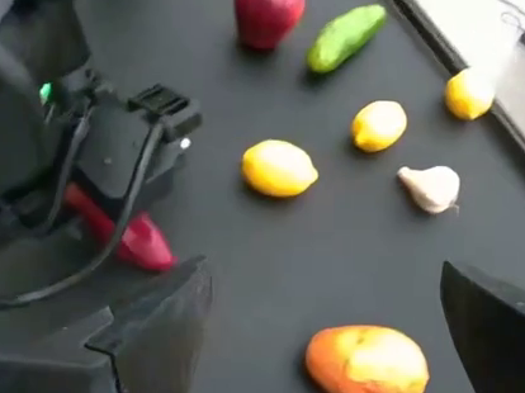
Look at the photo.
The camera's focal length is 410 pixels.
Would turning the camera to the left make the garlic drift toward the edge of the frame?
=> yes
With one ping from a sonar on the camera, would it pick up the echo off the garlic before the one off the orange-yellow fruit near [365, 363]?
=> no
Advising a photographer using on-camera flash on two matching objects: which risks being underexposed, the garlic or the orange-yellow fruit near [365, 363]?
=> the garlic
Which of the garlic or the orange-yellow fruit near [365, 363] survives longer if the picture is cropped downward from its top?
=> the orange-yellow fruit
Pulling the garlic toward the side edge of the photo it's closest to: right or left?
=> right
